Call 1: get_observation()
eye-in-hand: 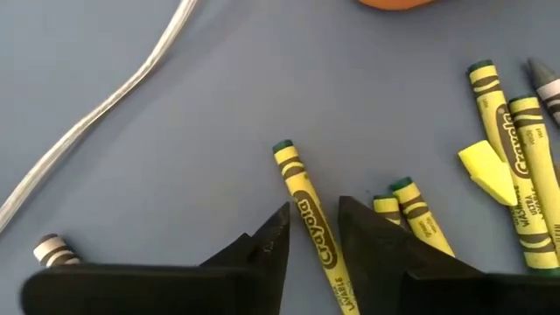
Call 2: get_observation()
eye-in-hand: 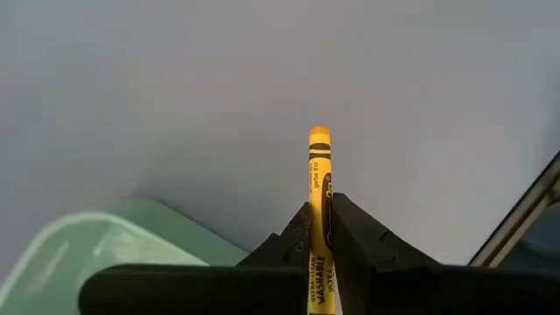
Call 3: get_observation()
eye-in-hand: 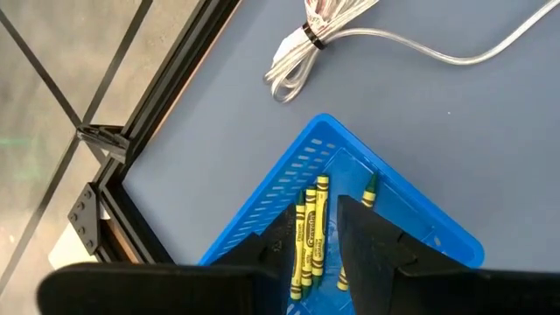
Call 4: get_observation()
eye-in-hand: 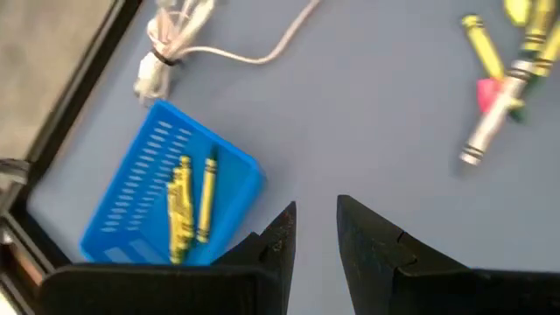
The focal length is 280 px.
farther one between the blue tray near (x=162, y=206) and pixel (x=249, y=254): blue tray near (x=162, y=206)
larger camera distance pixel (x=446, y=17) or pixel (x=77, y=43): pixel (x=77, y=43)
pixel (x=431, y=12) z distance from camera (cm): 23.0
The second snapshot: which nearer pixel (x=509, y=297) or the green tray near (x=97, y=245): pixel (x=509, y=297)
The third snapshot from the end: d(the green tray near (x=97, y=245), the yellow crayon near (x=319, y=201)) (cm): 17.0
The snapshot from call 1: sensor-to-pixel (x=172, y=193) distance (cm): 10.6
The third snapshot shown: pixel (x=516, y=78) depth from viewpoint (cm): 17.1
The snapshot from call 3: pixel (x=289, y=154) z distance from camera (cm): 17.4
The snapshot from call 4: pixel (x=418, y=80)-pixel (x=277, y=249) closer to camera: pixel (x=277, y=249)
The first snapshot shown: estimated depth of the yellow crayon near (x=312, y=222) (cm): 9.9
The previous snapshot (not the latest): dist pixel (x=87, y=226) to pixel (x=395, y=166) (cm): 33.3
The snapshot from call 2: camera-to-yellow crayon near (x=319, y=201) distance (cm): 9.6
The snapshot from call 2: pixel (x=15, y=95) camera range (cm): 16.6
